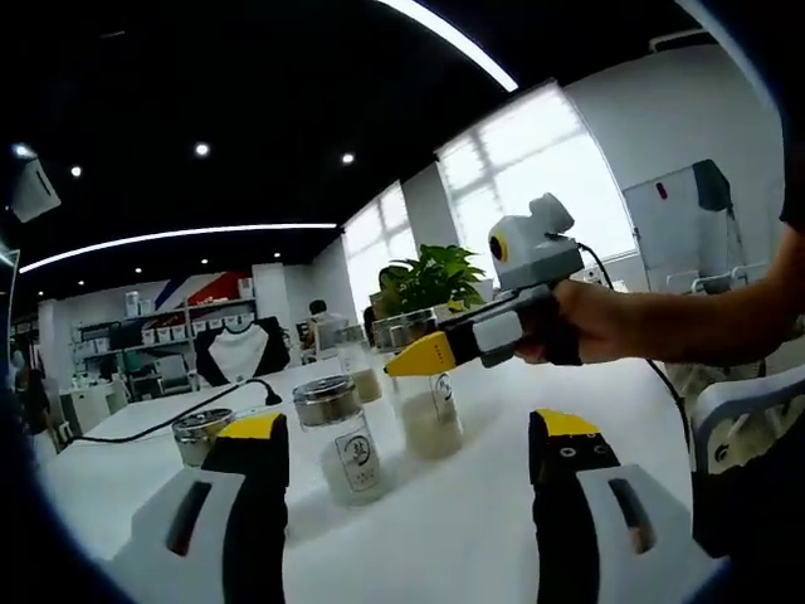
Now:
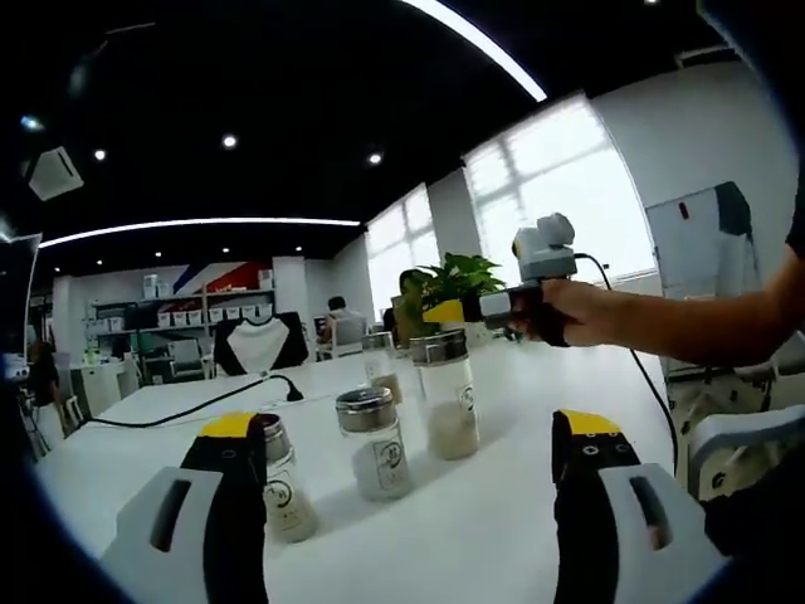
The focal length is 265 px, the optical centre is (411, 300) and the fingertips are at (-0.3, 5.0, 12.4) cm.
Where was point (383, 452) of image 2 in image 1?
[347, 447]
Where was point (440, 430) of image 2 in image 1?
[416, 426]
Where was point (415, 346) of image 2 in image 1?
[379, 329]
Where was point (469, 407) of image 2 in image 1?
[446, 396]
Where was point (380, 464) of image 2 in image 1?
[346, 462]
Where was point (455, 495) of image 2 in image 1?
[435, 497]
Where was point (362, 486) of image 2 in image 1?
[333, 489]
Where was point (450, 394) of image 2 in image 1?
[423, 383]
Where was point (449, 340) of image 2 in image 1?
[415, 319]
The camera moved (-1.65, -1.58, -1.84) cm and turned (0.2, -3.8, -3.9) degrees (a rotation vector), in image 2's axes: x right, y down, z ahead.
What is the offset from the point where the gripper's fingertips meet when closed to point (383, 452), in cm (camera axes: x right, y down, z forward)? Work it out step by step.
In image 1: (347, 447)
Lens distortion: too large to triangulate
Depth: about 16.4 cm
Right of the camera: about -2.0 cm
Down from the camera: about 10.7 cm
Offset = (right, down, depth) - fingertips = (-2.0, 10.7, 16.4) - (-0.3, 5.0, 12.4) = (-1.7, 5.7, 4.0) cm
Between the fingers? no
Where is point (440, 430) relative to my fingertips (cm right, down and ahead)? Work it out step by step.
In image 1: (416, 426)
Lens distortion: too large to triangulate
Depth: about 22.1 cm
Right of the camera: about 2.7 cm
Down from the camera: about 11.9 cm
Offset = (right, down, depth) - fingertips = (2.7, 11.9, 22.1) - (-0.3, 5.0, 12.4) = (3.0, 6.9, 9.7) cm
Between the fingers? no
